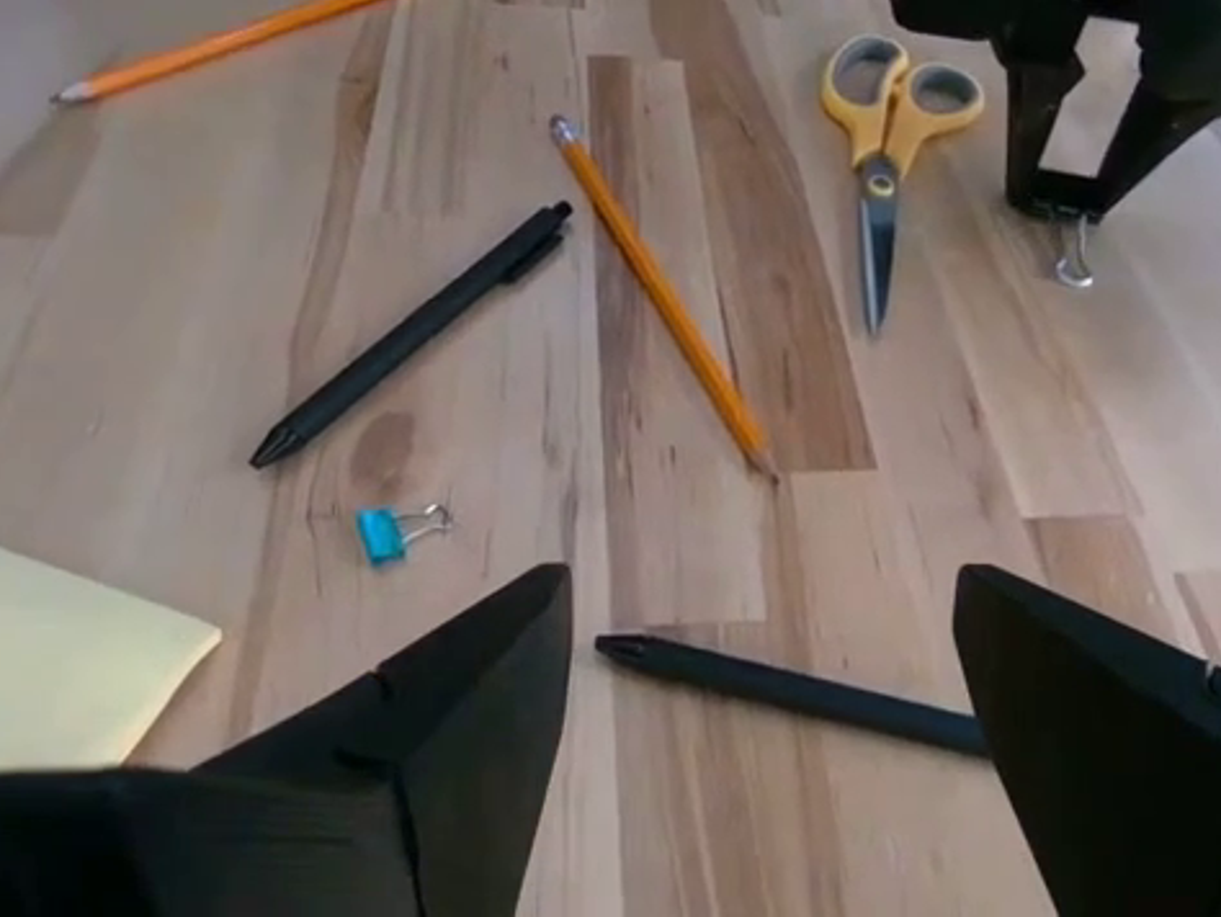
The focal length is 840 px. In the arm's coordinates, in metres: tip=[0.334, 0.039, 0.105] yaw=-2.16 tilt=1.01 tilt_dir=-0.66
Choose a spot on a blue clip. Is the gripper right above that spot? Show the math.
Blue clip: pixel (379, 521)
Where the gripper would land: (686, 825)
Offset right in the picture ≈ -0.087 m
Offset up in the picture ≈ 0.075 m
Picture right, in the arm's axes = (cos(yaw), sin(yaw)) = (cos(-2.16), sin(-2.16)) = (-0.556, -0.831)
Picture up, in the arm's axes = (-sin(yaw), cos(yaw)) = (0.831, -0.556)
Move = offset right × picture right + offset up × picture up = -0.087 × (-0.556, -0.831) + 0.075 × (0.831, -0.556) = (0.111, 0.031) m
Target = tip + move = (0.334, 0.039) + (0.111, 0.031) = (0.445, 0.070) m
Length of the move = √(0.111² + 0.031²) = 0.115 m
Lined up (within 0.02 m)? 0.115 ≥ 0.02, so no
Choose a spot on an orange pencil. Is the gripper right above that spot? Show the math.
Orange pencil: pixel (722, 392)
Where the gripper would land: (686, 825)
Offset right in the picture ≈ 0.010 m
Offset up in the picture ≈ 0.131 m
Picture right, in the arm's axes = (cos(yaw), sin(yaw)) = (cos(-2.16), sin(-2.16)) = (-0.556, -0.831)
Picture up, in the arm's axes = (-sin(yaw), cos(yaw)) = (0.831, -0.556)
Move = offset right × picture right + offset up × picture up = 0.010 × (-0.556, -0.831) + 0.131 × (0.831, -0.556) = (0.103, -0.081) m
Target = tip + move = (0.334, 0.039) + (0.103, -0.081) = (0.437, -0.042) m
Length of the move = √(0.103² + (-0.081)²) = 0.131 m
Lined up (within 0.02 m)? 0.131 ≥ 0.02, so no
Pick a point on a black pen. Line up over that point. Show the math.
Black pen: pixel (529, 245)
Where the gripper would land: (686, 825)
Offset right in the picture ≈ -0.060 m
Offset up in the picture ≈ 0.190 m
Picture right, in the arm's axes = (cos(yaw), sin(yaw)) = (cos(-2.16), sin(-2.16)) = (-0.556, -0.831)
Picture up, in the arm's axes = (-sin(yaw), cos(yaw)) = (0.831, -0.556)
Move = offset right × picture right + offset up × picture up = -0.060 × (-0.556, -0.831) + 0.190 × (0.831, -0.556) = (0.191, -0.056) m
Target = tip + move = (0.334, 0.039) + (0.191, -0.056) = (0.525, -0.017) m
Length of the move = √(0.191² + (-0.056)²) = 0.199 m
Lined up to begin with (within 0.02 m)? 0.199 ≥ 0.02, so no
